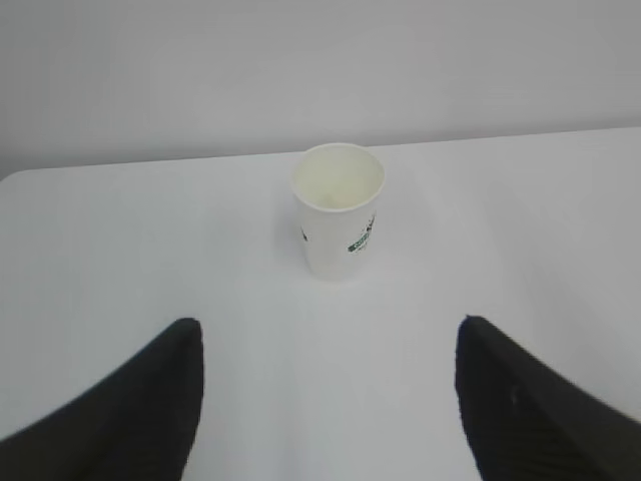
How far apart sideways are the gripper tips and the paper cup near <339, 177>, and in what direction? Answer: With respect to the gripper tips, the lateral displacement of the paper cup near <339, 177> is 13 mm to the right.
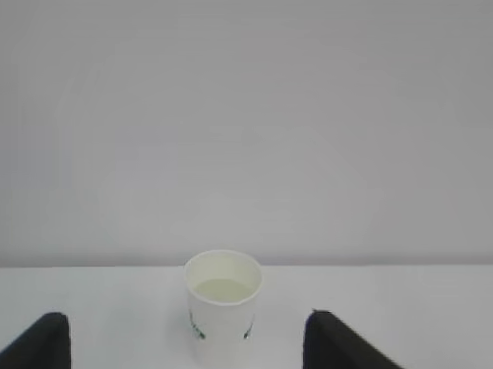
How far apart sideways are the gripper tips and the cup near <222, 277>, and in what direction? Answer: With respect to the gripper tips, the lateral displacement of the cup near <222, 277> is 44 mm to the right.
